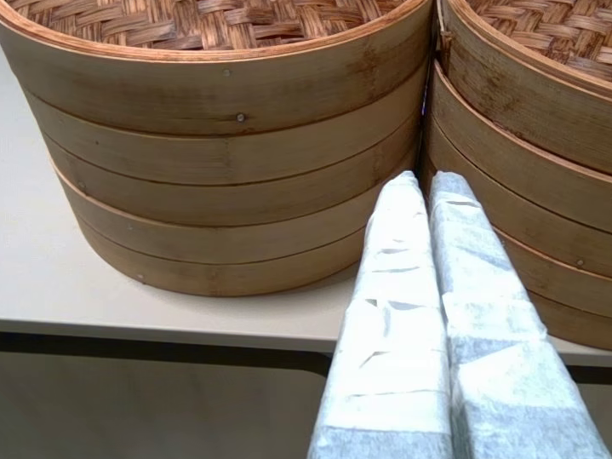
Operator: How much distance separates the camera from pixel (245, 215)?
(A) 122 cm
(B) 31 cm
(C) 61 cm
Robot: (B) 31 cm
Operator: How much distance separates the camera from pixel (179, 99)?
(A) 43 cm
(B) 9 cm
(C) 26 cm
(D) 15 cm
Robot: (C) 26 cm
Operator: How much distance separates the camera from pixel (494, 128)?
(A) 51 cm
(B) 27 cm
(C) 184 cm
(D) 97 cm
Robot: (B) 27 cm
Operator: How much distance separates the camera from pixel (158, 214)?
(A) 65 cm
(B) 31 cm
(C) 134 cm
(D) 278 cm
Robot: (B) 31 cm
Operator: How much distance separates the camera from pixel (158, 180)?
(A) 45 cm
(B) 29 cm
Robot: (B) 29 cm
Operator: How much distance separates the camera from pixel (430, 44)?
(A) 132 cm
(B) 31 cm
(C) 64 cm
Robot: (B) 31 cm
